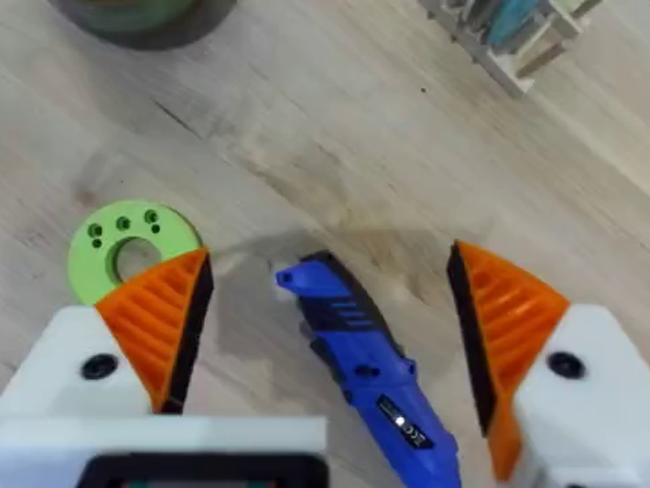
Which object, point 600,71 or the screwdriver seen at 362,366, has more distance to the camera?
Point 600,71

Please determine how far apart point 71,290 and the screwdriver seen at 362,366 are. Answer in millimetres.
~215 mm

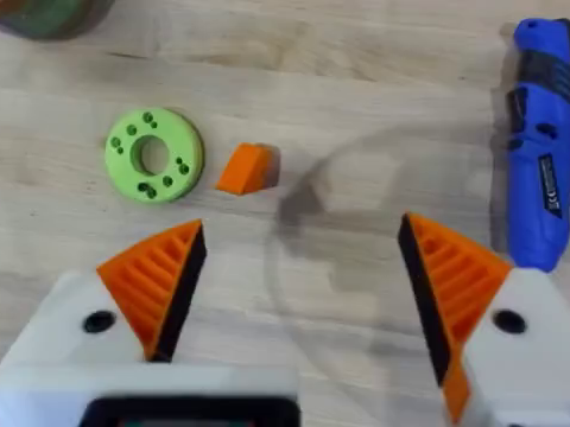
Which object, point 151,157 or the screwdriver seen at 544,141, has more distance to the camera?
Point 151,157

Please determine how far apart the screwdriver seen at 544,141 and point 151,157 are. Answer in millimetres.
~343 mm

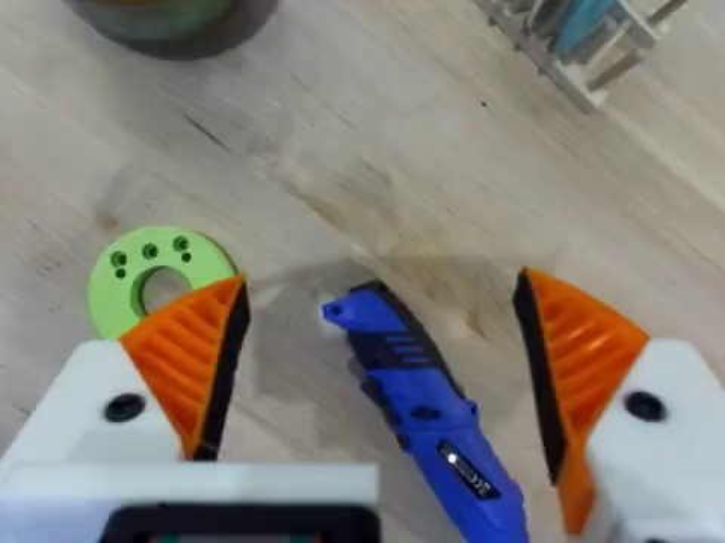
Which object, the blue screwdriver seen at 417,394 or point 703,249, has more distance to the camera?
Point 703,249

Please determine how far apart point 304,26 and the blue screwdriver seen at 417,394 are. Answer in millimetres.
~259 mm

